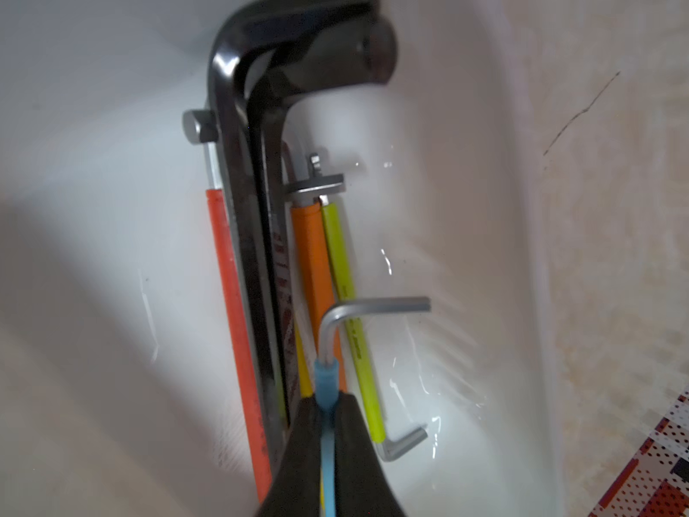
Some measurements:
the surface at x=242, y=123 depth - 7.4 cm
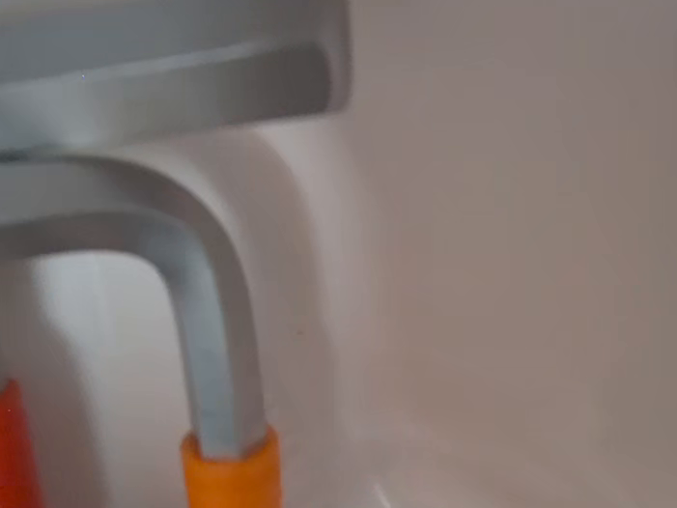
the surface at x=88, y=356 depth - 8.3 cm
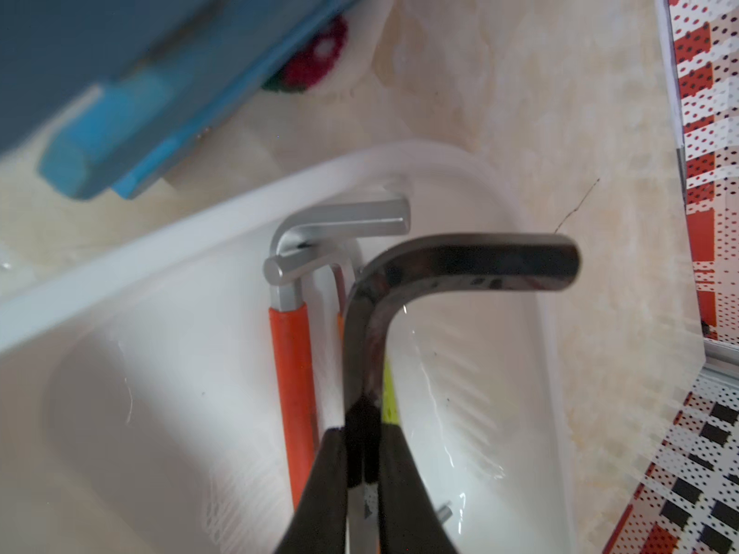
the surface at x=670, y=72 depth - 27.6 cm
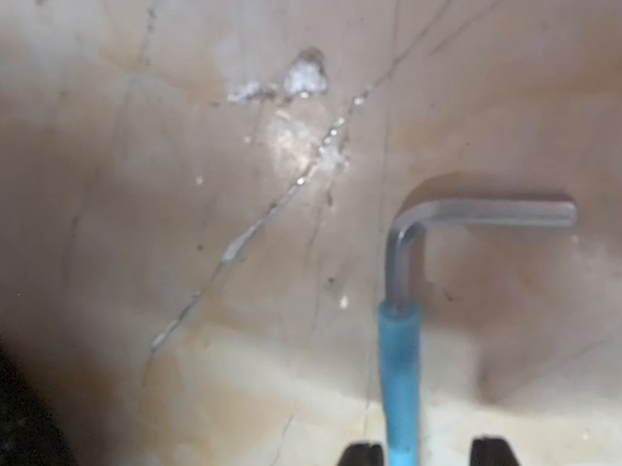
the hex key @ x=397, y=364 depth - 9.7 cm
